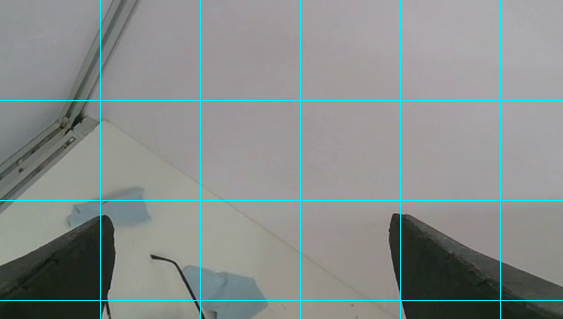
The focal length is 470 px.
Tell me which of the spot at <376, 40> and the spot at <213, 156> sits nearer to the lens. spot at <376, 40>
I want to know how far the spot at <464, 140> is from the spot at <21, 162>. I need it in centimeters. 73.0
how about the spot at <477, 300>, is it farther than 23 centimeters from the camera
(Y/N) N
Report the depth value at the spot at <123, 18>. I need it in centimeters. 75.8
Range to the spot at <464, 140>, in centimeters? 78.4
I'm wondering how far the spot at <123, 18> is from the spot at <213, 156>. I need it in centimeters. 29.1
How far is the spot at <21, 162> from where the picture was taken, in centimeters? 75.2
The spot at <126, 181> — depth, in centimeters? 81.7
